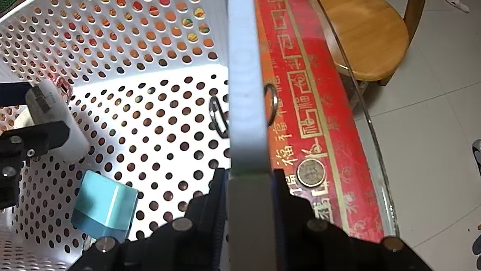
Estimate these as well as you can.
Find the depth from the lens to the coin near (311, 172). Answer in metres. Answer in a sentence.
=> The distance from the camera to the coin near (311, 172) is 0.186 m.
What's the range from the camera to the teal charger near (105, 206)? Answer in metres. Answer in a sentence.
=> From where the picture was taken, the teal charger near (105, 206) is about 0.176 m away.
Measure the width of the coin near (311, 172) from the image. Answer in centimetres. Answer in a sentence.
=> The estimated width of the coin near (311, 172) is 2.2 cm.
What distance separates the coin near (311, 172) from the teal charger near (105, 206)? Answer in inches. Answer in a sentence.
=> distance from the coin near (311, 172) to the teal charger near (105, 206) is roughly 6.7 in
